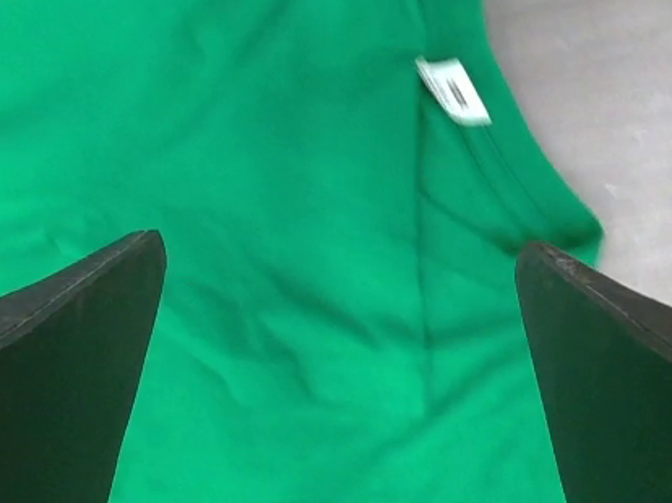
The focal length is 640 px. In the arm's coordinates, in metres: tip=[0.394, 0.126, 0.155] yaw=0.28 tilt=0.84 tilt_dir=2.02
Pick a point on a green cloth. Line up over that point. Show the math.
Green cloth: at (206, 83)
Spot straight below the gripper: (395, 206)
Offset right in the image ≈ -0.085 m
Offset up in the image ≈ 0.055 m
Image right, in the arm's axes = (cos(yaw), sin(yaw)) = (cos(0.28), sin(0.28)) = (0.961, 0.276)
Image up, in the arm's axes = (-sin(yaw), cos(yaw)) = (-0.276, 0.961)
Move = offset right × image right + offset up × image up = -0.085 × (0.961, 0.276) + 0.055 × (-0.276, 0.961) = (-0.097, 0.029) m
New position = tip + move = (0.394, 0.126) + (-0.097, 0.029) = (0.297, 0.155) m
Distance to move = √((-0.097)² + 0.029²) = 0.101 m
Lined up before moving (within 0.02 m)? 0.101 ≥ 0.02, so no
